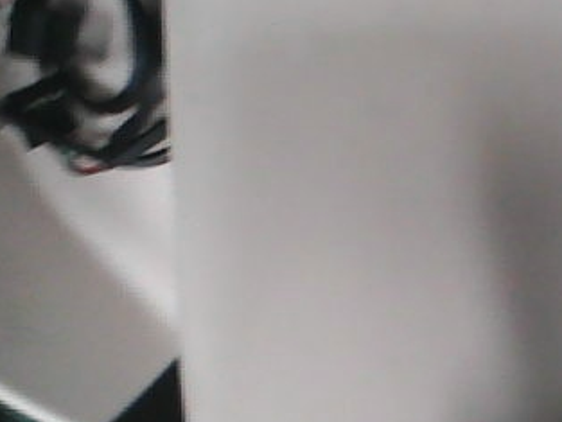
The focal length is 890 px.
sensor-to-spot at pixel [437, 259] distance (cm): 6.9
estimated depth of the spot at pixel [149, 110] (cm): 22.1
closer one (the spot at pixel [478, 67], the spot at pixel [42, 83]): spot at pixel [478, 67]
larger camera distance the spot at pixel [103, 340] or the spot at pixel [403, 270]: spot at pixel [103, 340]
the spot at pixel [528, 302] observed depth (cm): 7.0
